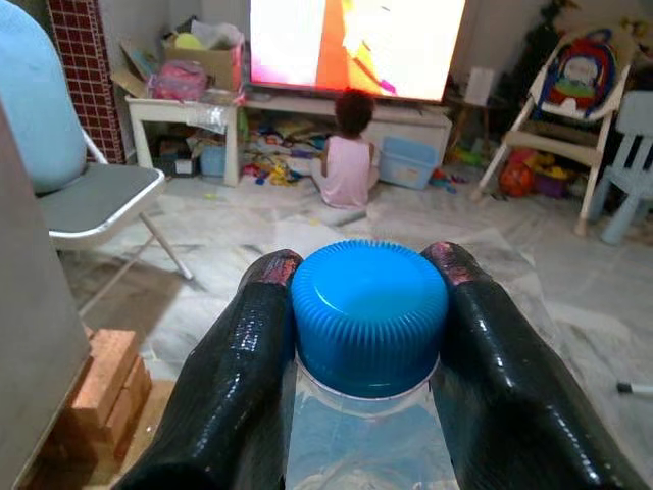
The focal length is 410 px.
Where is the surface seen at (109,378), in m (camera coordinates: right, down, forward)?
(-0.442, 0.285, 0.846)

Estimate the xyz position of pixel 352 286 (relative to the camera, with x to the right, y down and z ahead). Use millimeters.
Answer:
(5, 8, 73)

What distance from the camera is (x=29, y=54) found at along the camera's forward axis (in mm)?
1010

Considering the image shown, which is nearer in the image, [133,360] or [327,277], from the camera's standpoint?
[327,277]

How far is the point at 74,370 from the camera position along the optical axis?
81.9 cm

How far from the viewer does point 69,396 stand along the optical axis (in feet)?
2.654

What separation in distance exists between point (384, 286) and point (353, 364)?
0.015m

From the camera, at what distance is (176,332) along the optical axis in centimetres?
119.4

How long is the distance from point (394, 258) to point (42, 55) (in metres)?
1.284

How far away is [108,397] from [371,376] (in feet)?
3.092

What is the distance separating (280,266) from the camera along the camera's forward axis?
0.285ft

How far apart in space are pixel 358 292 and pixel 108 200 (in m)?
1.099

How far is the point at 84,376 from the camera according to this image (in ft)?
2.776

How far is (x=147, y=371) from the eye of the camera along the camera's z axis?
102.5 centimetres

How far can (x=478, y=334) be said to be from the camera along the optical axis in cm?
6.4

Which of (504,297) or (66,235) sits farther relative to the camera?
(66,235)

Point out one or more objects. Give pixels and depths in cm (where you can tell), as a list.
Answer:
- bottle (368, 429)
- folding chair (98, 199): 102.4 cm
- blue cap (368, 310): 6.8 cm
- high chair (566, 98)
- bright television (352, 46)
